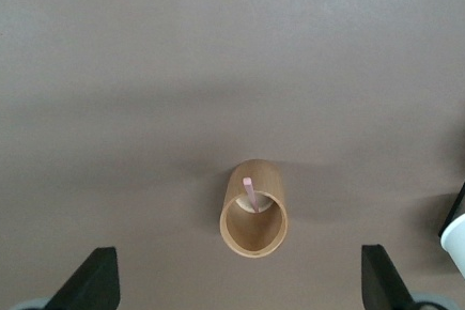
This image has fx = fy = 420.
[request] How far would my fingertips travel in a straight line to get to the chopstick? No need to be exact. Don't use digits.
[reply] three hundred two millimetres
[request] I want to know the distance between the gripper fingertips and the brown cup. No need to be exact. Don't use digits.
[reply] four hundred three millimetres
